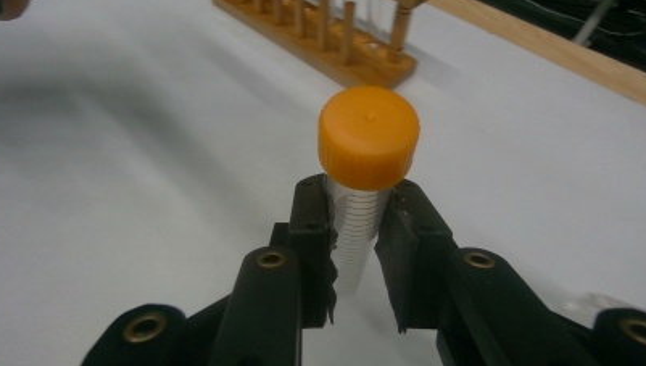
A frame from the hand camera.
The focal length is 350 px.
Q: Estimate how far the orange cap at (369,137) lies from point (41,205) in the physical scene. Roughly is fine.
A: 28 cm.
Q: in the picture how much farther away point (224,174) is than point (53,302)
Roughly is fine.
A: 6 cm.
